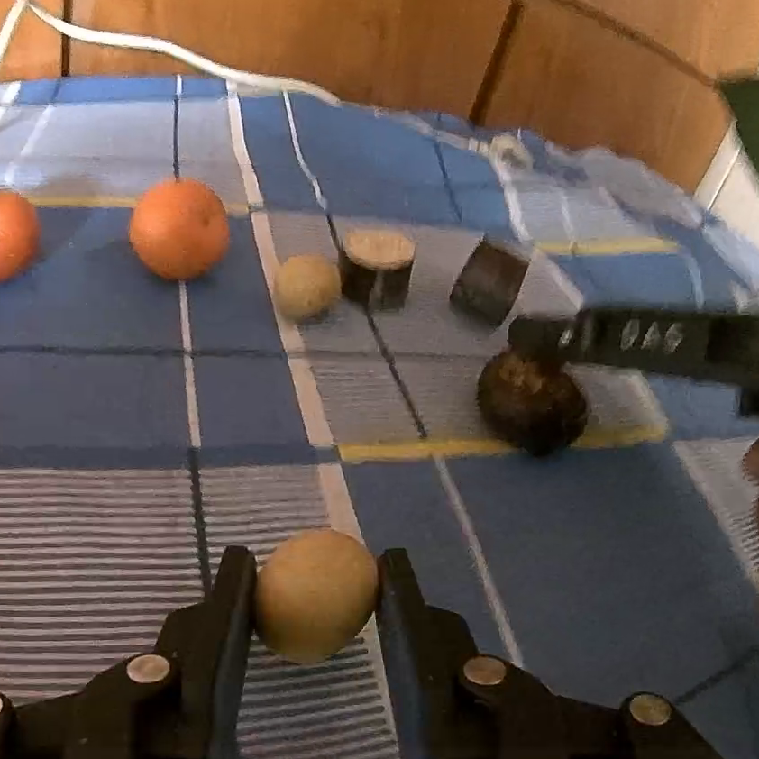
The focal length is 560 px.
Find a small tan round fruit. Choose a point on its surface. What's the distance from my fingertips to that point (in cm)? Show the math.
Where the fingertips would meet: pixel (310, 561), depth ≈ 13.1 cm
Small tan round fruit: pixel (318, 580), depth ≈ 10.2 cm
Forward = object depth - fingertip depth = 10.2 - 13.1 = -2.9 cm
Right of the fingertips ≈ 0.2 cm
Down from the fingertips ≈ -0.4 cm
Straight-line distance = sqrt(forward^2 + right^2 + down^2) = sqrt((-2.9)^2 + 0.2^2 + (-0.4)^2) = 2.9 cm
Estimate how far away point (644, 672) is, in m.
0.138
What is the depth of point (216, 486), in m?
0.158
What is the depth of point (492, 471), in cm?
18.4
